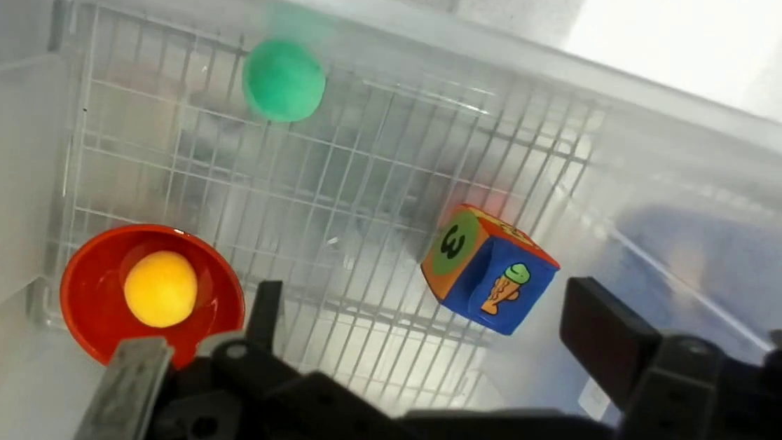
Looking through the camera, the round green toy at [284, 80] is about 14.9 in away.
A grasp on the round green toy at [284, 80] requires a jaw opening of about 2.5 in.
